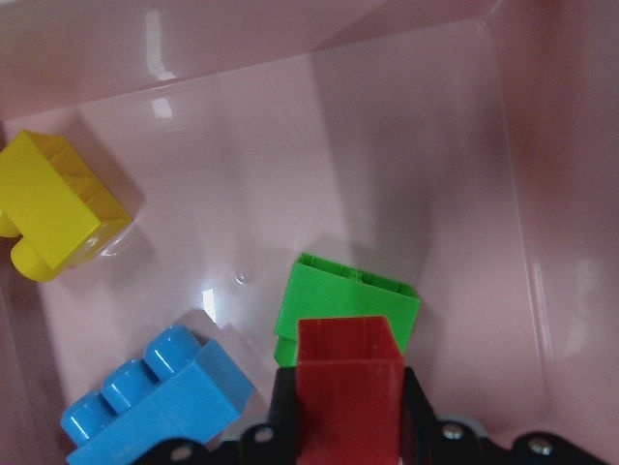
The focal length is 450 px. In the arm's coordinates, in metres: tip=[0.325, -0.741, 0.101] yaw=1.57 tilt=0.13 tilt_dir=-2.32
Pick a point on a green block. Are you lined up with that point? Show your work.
Green block: pixel (325, 290)
Spot straight below the gripper: (344, 394)
Offset right in the image ≈ -0.009 m
Offset up in the image ≈ 0.029 m
Image right, in the arm's axes = (cos(yaw), sin(yaw)) = (cos(1.57), sin(1.57)) = (0.001, 1.000)
Image up, in the arm's axes = (-sin(yaw), cos(yaw)) = (-1.000, 0.001)
Move = offset right × image right + offset up × image up = -0.009 × (0.001, 1.000) + 0.029 × (-1.000, 0.001) = (-0.029, -0.009) m
Goal = tip + move = (0.325, -0.741) + (-0.029, -0.009) = (0.296, -0.750) m
Distance to move = √((-0.029)² + (-0.009)²) = 0.030 m
Lined up (within 0.02 m)? 0.030 ≥ 0.02, so no
